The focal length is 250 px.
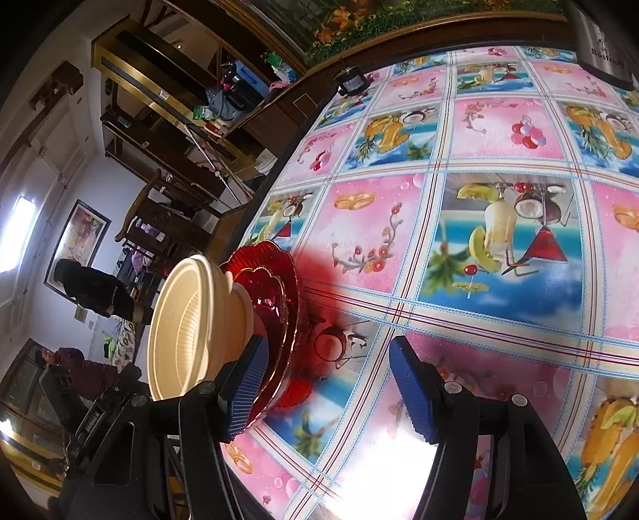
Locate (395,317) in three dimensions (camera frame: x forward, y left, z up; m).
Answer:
(0.175, -0.051, -0.030)

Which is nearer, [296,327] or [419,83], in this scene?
[296,327]

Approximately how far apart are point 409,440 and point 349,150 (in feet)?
1.125

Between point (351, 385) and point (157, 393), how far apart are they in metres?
0.190

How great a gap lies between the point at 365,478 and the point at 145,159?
203.59 inches

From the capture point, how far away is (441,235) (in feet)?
0.586

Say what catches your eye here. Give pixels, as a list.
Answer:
- cream bowls (191, 324)

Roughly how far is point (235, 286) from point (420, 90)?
0.389m

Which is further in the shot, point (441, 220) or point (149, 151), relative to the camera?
point (149, 151)

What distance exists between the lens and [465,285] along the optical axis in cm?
15.1

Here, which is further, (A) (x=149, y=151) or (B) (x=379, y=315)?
(A) (x=149, y=151)

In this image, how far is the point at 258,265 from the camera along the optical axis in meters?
0.259

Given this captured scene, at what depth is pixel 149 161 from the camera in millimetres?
3312

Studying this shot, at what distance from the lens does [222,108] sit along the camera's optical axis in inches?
52.44

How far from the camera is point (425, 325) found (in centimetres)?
15.8

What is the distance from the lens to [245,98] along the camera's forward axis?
1.262m

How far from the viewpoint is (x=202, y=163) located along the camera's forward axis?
3301mm

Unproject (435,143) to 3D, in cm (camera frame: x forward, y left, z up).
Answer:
(22.2, -12.0, 14.4)
